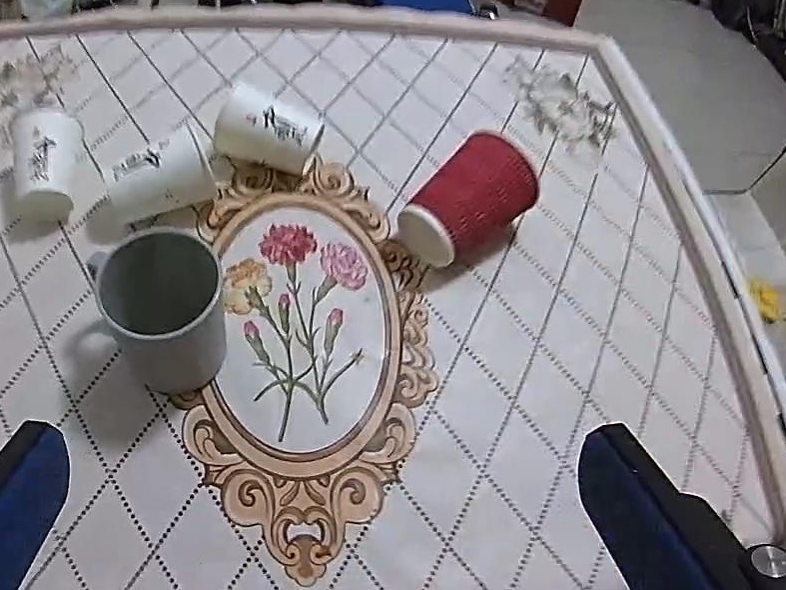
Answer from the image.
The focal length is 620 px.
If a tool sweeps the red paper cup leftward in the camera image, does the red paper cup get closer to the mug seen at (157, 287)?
yes
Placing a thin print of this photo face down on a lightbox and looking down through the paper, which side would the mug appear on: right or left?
right
